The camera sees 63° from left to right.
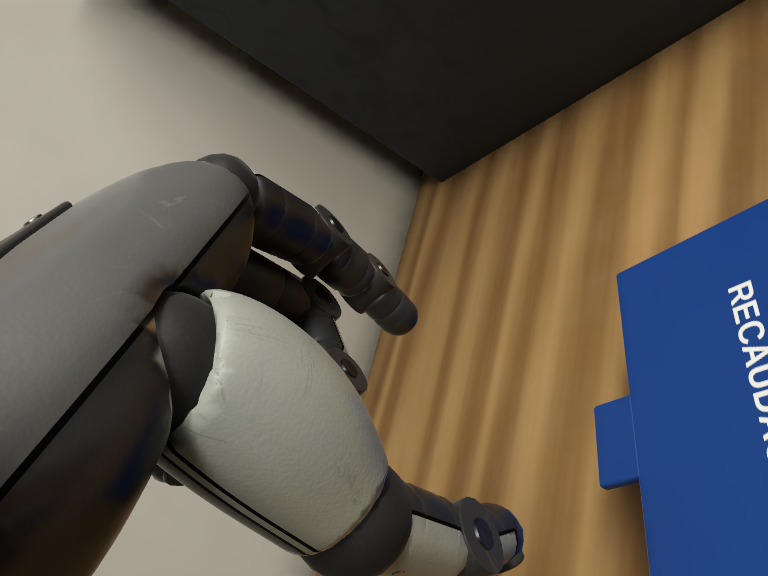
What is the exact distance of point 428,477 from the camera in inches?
18.80

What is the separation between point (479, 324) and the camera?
512 millimetres

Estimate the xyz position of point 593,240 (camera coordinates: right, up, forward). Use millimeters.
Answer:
(149, 34, 444)

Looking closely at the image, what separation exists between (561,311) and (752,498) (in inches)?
8.79

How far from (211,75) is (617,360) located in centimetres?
46.7

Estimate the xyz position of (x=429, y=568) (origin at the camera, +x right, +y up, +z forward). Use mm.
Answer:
(7, -46, 102)

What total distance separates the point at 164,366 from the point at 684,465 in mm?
238

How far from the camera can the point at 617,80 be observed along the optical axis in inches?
19.94

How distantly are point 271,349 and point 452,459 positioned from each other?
16.07 inches

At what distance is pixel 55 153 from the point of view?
1.695 feet

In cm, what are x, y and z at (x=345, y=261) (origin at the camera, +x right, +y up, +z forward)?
(-1.0, 0.7, 15.5)

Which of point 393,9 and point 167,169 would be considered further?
point 393,9

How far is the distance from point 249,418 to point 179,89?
0.585m

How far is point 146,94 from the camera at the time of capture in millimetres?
574

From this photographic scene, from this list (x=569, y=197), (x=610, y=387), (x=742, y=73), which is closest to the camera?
(x=610, y=387)

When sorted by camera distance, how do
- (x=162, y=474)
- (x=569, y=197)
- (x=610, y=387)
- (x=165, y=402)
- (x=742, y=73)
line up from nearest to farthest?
(x=165, y=402)
(x=162, y=474)
(x=610, y=387)
(x=742, y=73)
(x=569, y=197)

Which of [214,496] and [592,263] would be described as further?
[592,263]

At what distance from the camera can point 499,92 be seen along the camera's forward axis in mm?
552

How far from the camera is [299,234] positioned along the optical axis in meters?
0.136

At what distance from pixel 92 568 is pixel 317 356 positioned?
0.035 m

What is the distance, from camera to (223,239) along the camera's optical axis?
0.094m

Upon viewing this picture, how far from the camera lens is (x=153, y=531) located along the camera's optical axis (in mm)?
488

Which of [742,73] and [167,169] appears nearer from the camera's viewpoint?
[167,169]
